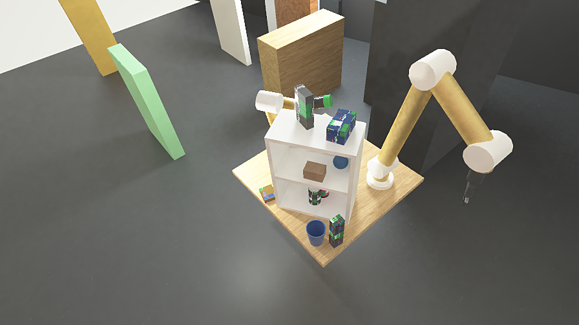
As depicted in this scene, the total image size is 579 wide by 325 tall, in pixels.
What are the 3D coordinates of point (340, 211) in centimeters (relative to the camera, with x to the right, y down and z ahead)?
(24.8, 24.1, 157.3)

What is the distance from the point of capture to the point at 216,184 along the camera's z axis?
101.45 inches

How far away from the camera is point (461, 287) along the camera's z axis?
6.243 feet

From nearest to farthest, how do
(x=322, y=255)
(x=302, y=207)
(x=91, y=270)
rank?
(x=322, y=255), (x=302, y=207), (x=91, y=270)

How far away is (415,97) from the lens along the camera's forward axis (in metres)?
1.183

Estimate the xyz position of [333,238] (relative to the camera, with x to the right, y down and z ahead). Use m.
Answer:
(0.193, 0.331, 1.403)

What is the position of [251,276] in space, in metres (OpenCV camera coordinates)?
(-0.240, 0.727, 2.041)

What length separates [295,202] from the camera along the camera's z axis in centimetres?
162.8

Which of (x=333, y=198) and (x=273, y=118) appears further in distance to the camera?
(x=333, y=198)

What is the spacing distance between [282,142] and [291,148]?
0.969ft

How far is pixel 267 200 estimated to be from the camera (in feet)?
5.417

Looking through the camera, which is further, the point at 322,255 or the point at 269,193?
the point at 269,193

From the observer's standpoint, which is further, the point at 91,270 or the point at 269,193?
the point at 91,270

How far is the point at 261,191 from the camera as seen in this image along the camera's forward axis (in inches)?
66.22

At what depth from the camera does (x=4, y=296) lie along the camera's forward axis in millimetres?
2073

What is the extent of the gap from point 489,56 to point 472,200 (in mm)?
983

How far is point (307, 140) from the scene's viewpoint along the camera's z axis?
125.1 centimetres

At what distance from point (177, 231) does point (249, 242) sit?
54.5 cm

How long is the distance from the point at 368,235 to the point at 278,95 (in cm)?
123.3

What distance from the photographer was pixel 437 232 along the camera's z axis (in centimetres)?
215.3

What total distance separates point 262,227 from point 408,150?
1.217 metres

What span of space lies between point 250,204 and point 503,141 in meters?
1.726

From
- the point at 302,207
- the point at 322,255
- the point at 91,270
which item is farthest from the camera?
the point at 91,270
